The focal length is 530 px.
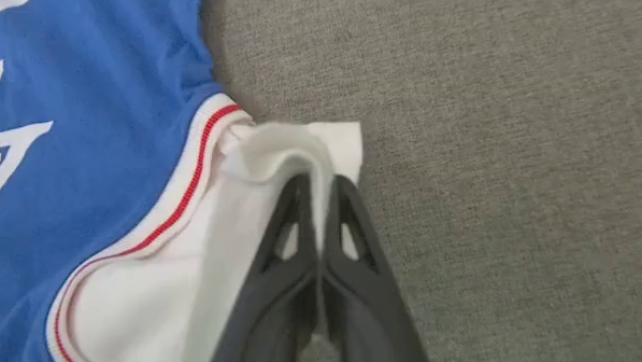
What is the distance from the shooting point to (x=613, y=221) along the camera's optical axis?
166 mm

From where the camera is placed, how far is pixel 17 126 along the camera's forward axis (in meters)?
0.23

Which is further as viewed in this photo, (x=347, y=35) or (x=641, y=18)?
(x=347, y=35)

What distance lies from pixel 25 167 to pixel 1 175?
1.2 centimetres

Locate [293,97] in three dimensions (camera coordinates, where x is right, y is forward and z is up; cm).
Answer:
(-1.1, 21.1, 3.4)

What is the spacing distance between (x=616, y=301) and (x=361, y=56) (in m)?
0.12

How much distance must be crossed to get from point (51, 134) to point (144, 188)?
0.06m

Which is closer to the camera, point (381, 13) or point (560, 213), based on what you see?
point (560, 213)

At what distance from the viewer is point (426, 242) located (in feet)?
0.58

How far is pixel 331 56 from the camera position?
0.699 ft

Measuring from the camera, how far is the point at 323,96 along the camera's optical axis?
20.7cm

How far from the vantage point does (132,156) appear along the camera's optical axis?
201 mm

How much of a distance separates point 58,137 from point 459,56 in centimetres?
16.2

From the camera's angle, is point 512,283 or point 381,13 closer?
point 512,283

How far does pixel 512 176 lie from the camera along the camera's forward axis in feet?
0.58

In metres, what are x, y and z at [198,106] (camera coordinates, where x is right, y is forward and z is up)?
(-0.045, 0.195, 0.028)

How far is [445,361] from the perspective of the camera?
0.17 meters

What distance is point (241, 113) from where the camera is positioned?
190mm

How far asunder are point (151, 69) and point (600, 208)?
174 mm

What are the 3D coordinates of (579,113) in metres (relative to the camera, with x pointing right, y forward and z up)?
(0.086, 0.176, 0.023)

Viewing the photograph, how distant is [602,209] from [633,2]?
0.254 feet
